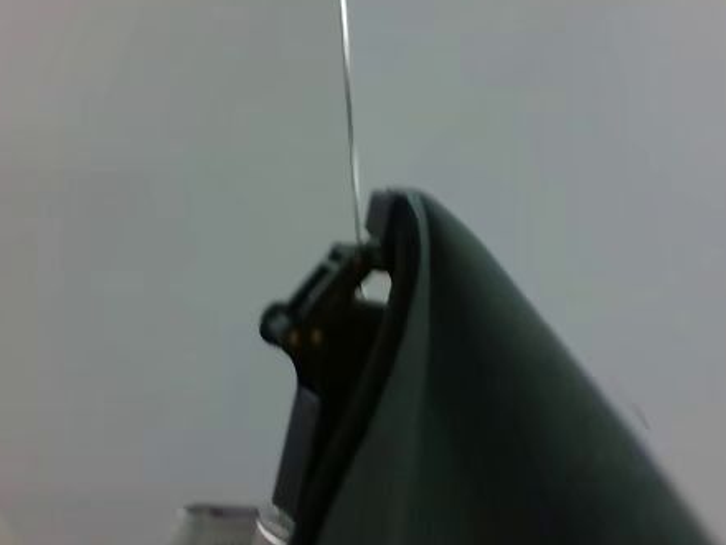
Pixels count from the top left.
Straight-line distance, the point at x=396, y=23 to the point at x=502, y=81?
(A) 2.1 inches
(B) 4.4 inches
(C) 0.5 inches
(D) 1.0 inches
B
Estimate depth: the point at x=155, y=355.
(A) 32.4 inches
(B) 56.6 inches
A
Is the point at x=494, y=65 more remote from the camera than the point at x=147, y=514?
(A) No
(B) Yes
B
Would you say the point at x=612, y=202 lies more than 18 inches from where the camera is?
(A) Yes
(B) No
A
